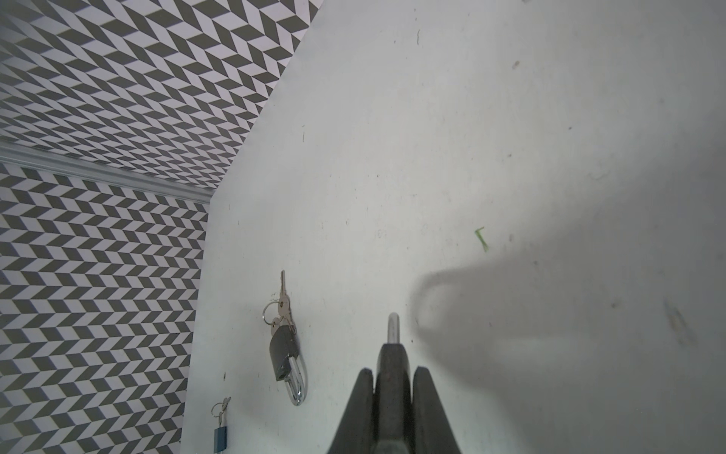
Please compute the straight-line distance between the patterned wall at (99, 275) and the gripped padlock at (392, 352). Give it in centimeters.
around 82 centimeters
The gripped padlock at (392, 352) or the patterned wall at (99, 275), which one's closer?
the gripped padlock
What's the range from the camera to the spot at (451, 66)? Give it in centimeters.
around 13 centimeters
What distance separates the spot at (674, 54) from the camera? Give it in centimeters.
around 7 centimeters
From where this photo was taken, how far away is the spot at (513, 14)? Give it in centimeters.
around 11 centimeters
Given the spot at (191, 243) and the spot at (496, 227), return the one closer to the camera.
the spot at (496, 227)
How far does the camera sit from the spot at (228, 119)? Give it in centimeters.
around 46 centimeters
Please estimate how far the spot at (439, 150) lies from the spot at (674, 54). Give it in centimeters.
around 8 centimeters
